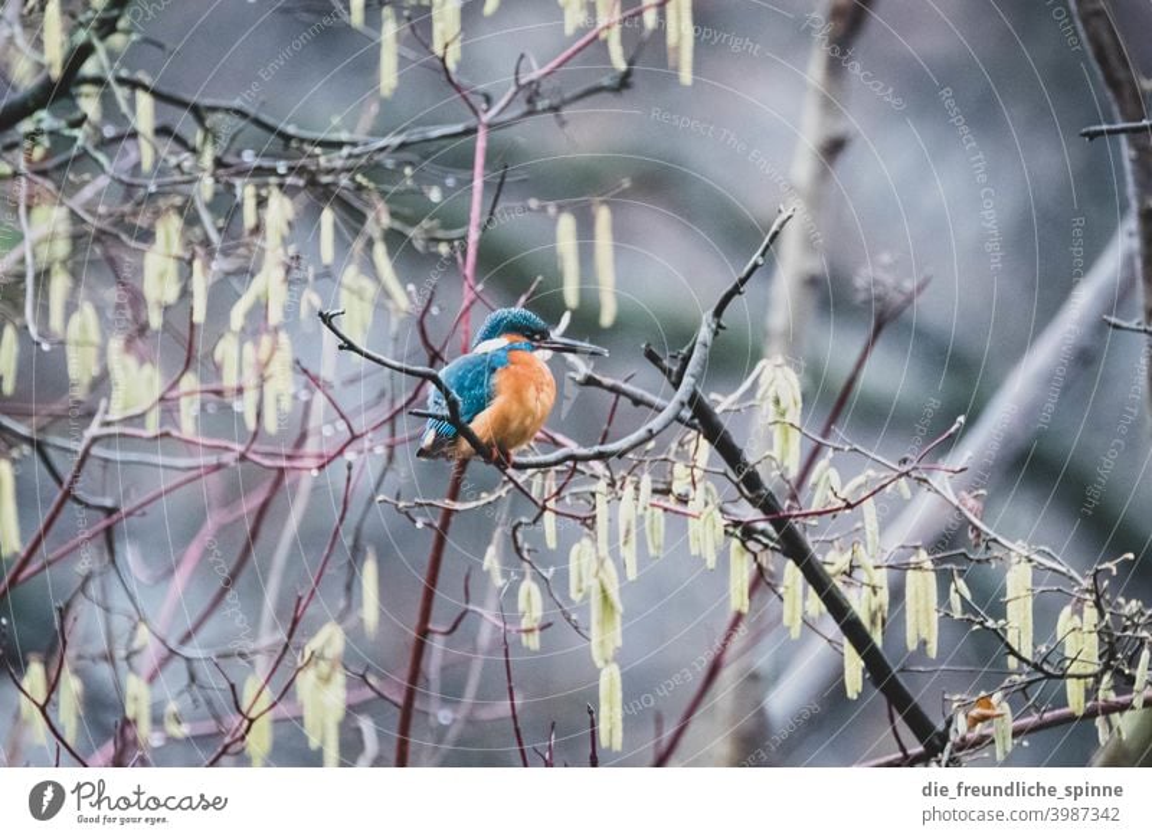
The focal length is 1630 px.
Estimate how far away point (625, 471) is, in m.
0.874
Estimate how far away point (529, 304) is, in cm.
89.1
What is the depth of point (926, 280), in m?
0.935
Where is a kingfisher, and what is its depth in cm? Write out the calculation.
Pixel: (498, 386)
Edges: (432, 458), (550, 329)
Size in pixels = sqrt((550 - 432)**2 + (458 - 329)**2) = 175 px
Physical size ~ 9.3 cm
Distance from the camera = focal length * physical size / size in pixels = 1630 * 9.3 / 175 = 86.6 cm
